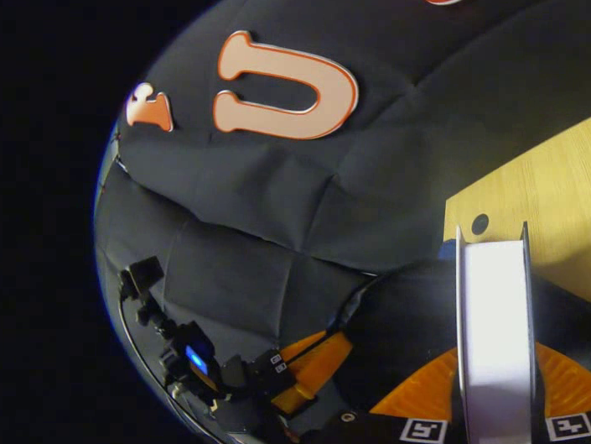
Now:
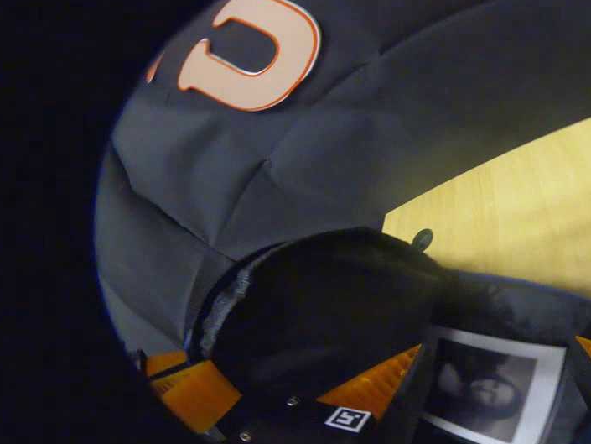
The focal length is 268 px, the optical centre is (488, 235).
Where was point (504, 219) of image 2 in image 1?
[545, 203]
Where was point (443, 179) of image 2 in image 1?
[491, 168]
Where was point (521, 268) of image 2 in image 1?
[560, 244]
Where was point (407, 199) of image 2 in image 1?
[463, 187]
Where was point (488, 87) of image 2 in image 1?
[515, 96]
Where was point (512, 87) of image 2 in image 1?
[536, 93]
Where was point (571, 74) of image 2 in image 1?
[585, 74]
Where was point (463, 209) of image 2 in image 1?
[511, 195]
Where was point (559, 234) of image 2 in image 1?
[588, 216]
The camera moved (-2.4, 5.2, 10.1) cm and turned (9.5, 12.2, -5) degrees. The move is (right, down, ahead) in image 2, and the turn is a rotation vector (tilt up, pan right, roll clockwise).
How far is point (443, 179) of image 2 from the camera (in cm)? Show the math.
In image 1: (491, 168)
Lens distortion: too large to triangulate
Estimated depth: about 55.5 cm
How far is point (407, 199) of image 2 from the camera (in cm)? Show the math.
In image 1: (463, 187)
Lens distortion: too large to triangulate
Estimated depth: about 59.9 cm
